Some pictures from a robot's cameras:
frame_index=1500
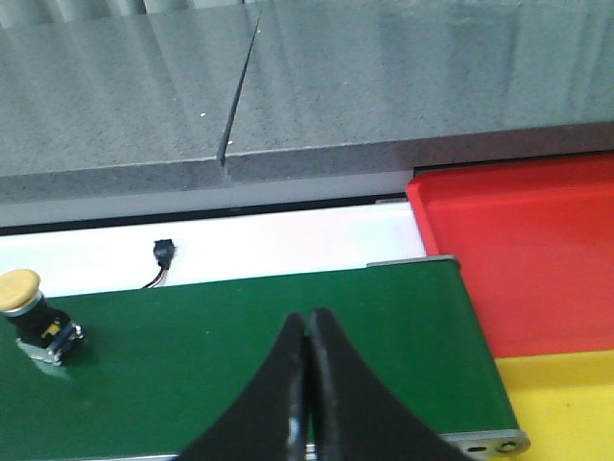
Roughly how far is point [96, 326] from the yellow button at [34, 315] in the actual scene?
6.1 cm
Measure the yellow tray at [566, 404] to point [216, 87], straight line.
56.1 cm
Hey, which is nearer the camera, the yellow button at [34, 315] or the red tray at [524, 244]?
the yellow button
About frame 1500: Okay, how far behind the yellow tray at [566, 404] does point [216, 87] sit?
30.9 cm
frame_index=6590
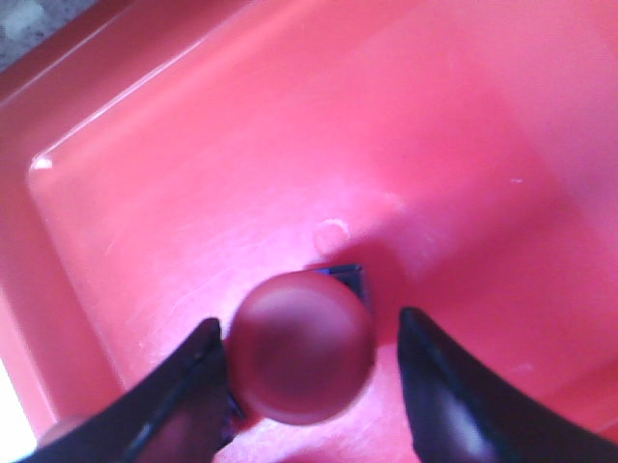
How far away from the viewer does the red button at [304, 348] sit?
11.6 cm
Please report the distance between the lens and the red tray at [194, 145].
21.2 cm
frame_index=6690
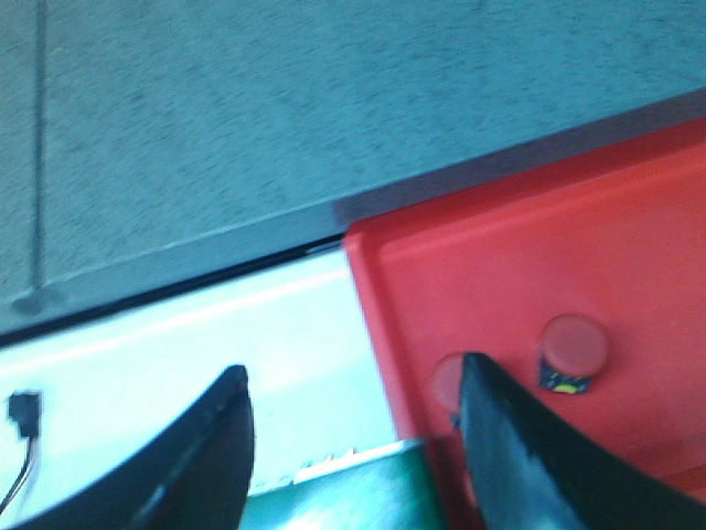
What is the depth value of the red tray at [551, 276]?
41.2 cm
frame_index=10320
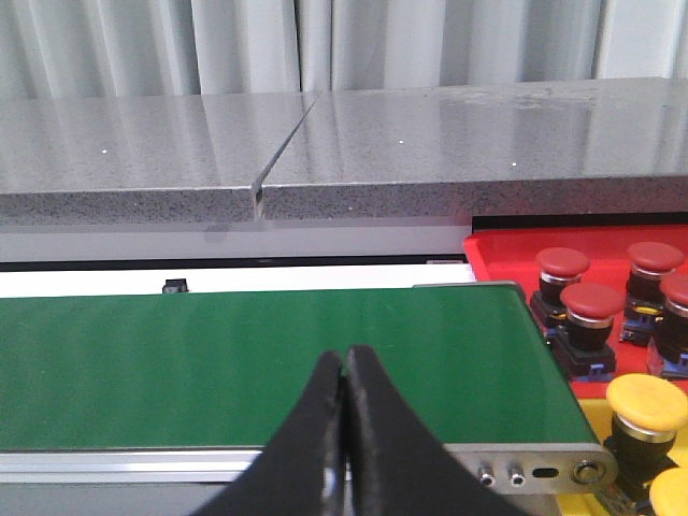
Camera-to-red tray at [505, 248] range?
54.6 cm
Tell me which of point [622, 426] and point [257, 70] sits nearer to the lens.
point [622, 426]
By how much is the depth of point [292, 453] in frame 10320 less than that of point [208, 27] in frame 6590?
13.4 cm
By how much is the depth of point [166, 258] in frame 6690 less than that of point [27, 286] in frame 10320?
18.3 cm
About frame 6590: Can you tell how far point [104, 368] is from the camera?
21.0 cm
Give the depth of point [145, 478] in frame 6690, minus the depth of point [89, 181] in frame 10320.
-50.4 cm
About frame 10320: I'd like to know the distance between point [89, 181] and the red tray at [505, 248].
44.8 cm
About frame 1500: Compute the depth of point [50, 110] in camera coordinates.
67.5 cm
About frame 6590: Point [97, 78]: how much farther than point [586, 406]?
3.5 cm
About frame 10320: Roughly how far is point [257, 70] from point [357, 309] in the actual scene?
87.7 cm
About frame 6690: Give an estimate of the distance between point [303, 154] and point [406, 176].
7.6 cm
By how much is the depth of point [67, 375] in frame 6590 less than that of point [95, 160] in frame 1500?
35.5 cm
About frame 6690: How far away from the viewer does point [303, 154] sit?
38.5 cm
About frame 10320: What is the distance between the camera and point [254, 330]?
34.4 cm
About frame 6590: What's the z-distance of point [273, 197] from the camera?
20.3 cm
